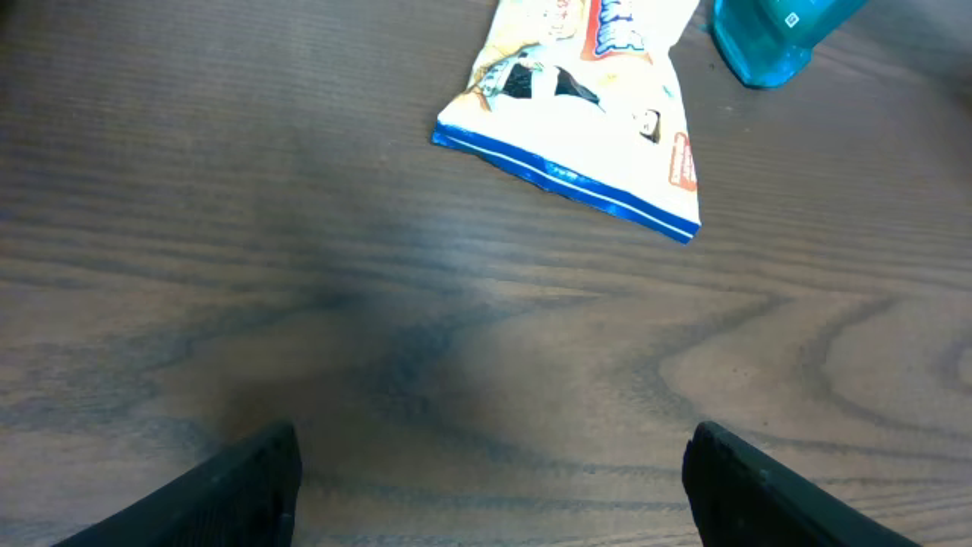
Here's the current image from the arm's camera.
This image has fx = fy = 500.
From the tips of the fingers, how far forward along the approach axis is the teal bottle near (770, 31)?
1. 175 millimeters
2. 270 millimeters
2
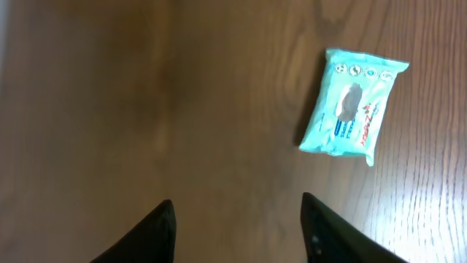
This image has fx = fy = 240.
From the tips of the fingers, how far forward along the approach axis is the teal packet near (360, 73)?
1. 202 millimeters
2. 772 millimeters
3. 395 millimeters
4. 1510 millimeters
1
